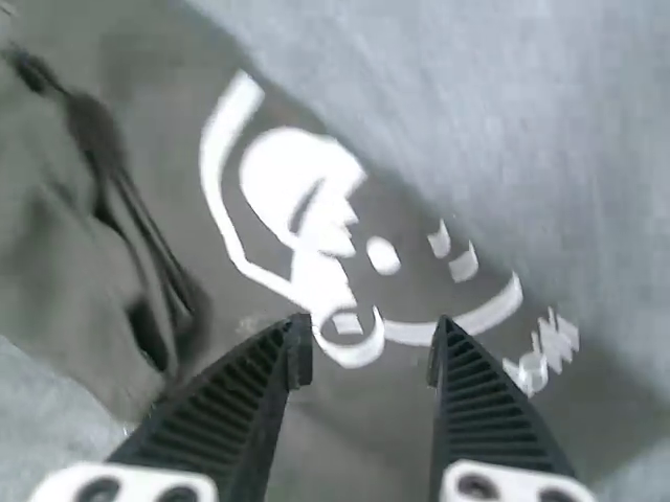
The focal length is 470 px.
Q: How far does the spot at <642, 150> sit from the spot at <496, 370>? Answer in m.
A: 0.134
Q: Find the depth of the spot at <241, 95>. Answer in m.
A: 0.173
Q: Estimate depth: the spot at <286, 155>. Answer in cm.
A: 18.0
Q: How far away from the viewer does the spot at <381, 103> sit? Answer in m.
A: 0.177
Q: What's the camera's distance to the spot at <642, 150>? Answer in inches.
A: 7.4
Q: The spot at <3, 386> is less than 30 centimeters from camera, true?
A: yes
